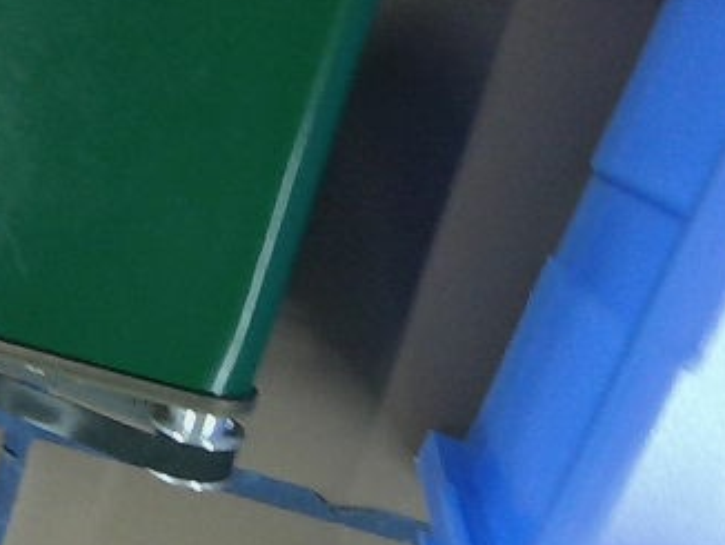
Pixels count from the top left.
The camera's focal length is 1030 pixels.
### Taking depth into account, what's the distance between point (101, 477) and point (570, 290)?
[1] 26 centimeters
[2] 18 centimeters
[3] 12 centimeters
2

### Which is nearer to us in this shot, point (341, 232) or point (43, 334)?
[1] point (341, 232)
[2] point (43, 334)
2

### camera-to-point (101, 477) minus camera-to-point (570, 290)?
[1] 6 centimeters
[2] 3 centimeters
1

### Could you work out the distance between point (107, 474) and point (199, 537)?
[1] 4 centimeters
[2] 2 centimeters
1

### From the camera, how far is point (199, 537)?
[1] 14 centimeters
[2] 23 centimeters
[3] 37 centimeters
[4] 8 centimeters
3

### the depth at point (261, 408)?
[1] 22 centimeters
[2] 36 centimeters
2

